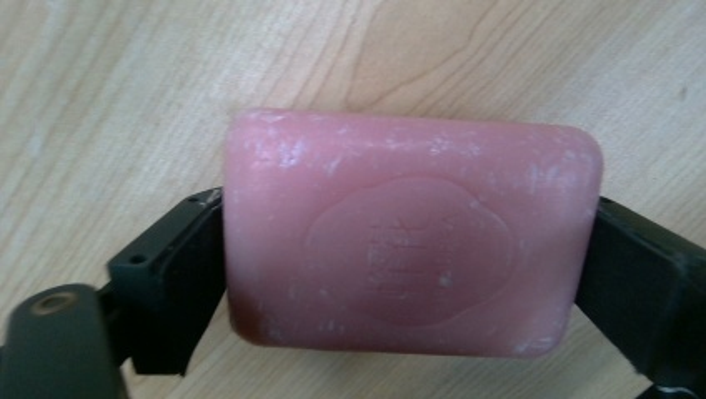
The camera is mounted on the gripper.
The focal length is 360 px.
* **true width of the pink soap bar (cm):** 4.8
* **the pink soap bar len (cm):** 7.3
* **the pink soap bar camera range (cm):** 6.9
